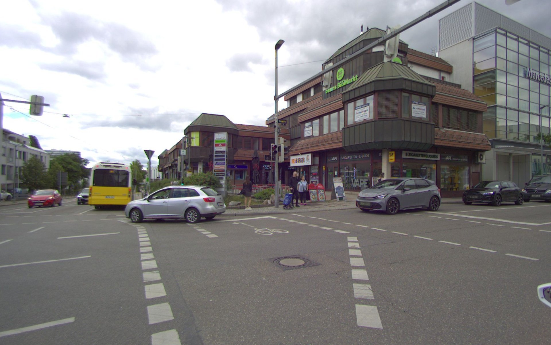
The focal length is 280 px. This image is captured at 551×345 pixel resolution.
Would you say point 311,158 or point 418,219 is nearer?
point 418,219

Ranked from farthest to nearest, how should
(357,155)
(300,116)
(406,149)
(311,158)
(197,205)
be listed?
(300,116) → (311,158) → (357,155) → (406,149) → (197,205)

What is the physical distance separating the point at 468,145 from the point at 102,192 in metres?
27.4

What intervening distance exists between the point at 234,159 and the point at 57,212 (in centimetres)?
2249

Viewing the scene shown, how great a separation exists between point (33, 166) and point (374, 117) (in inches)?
2349

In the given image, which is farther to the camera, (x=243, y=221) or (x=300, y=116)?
(x=300, y=116)

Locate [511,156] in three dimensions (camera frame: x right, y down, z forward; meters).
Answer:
(28.71, -2.16, 34.62)

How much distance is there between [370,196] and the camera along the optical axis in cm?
1243

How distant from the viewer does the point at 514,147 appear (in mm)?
31945

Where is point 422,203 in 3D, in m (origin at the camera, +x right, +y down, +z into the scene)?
(6.68, 1.27, 13.05)

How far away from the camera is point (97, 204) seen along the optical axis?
21.4 metres

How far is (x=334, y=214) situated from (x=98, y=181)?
16.4 meters

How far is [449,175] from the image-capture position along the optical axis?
2421 cm

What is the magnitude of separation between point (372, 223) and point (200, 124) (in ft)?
95.2

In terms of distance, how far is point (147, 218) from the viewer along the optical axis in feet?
39.9

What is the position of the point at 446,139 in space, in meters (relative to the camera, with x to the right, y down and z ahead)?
(12.11, -2.42, 20.28)

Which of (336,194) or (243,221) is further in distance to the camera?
(336,194)

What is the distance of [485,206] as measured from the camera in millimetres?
13684

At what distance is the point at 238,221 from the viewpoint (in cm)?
1039

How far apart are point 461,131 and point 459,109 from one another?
77.1 inches

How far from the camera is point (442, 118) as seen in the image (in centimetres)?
2365

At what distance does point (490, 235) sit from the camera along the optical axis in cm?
714

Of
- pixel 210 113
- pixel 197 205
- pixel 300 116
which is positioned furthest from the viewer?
pixel 210 113
